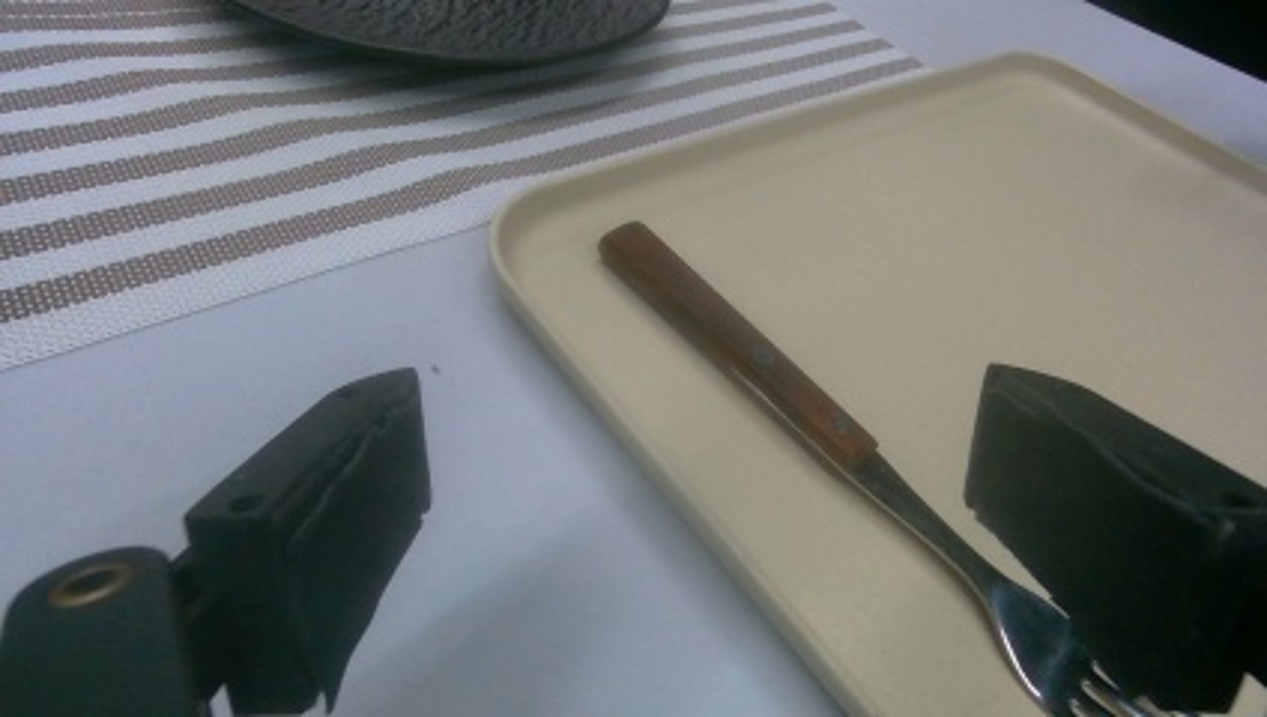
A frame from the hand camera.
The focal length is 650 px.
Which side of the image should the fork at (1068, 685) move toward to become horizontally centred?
left
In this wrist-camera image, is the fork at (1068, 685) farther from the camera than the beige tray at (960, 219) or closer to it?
closer
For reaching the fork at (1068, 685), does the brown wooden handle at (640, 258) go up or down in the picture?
down
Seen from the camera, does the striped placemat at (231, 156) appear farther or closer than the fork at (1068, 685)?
farther
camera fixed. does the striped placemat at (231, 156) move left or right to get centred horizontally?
right
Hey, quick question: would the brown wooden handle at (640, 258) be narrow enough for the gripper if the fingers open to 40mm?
Yep.
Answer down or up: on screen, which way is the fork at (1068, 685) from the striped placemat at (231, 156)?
down
